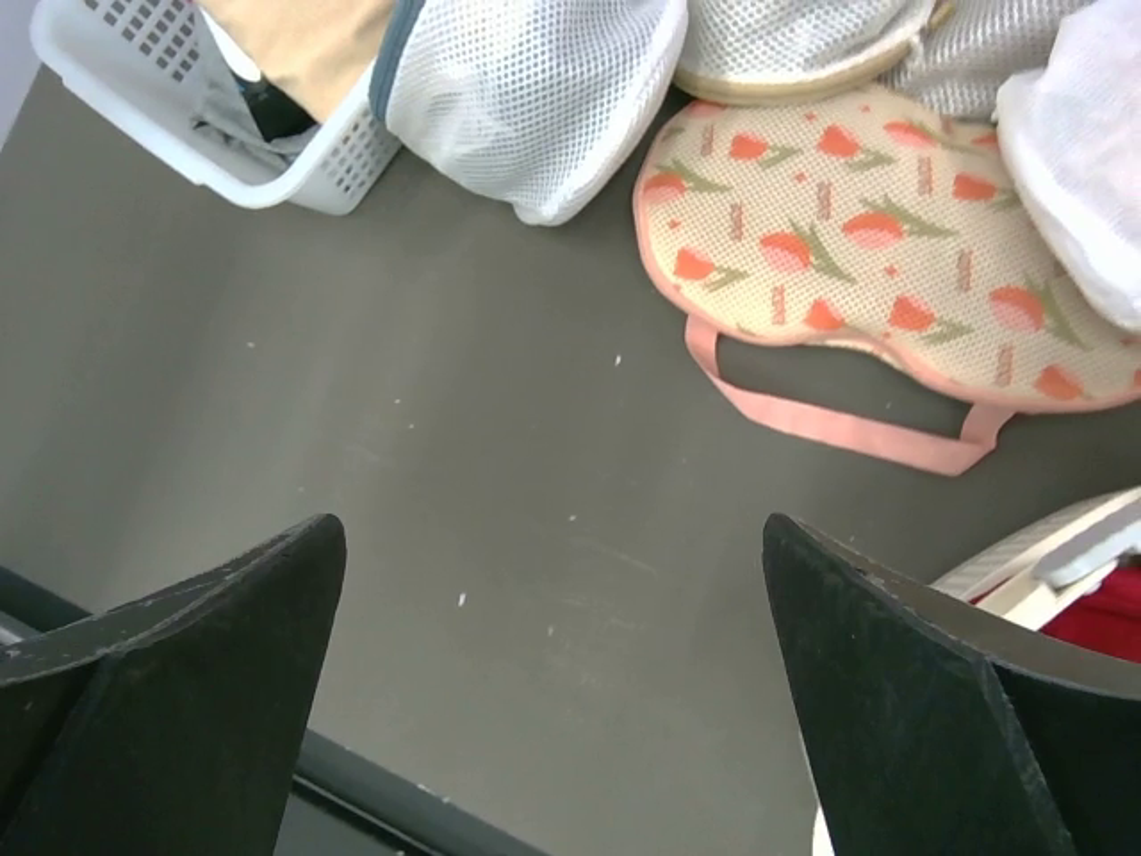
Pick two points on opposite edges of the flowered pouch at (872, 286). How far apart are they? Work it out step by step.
Real span ≈ 24.5 cm
Opposite edges: (748, 109), (989, 451)
Span in the image = √((989 - 748)² + (451 - 109)²) = 418 px
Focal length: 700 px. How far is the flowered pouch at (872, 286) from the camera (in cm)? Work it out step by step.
Distance from the camera = focal length × real span / span in the image = 700 × 24.5 / 418 = 41.0 cm
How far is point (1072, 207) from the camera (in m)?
0.304
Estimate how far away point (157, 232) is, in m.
0.558
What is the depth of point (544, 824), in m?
0.423
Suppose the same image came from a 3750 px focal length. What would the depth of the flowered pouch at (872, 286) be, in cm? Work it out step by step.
Distance from the camera = focal length × real span / span in the image = 3750 × 24.5 / 418 = 219.8 cm
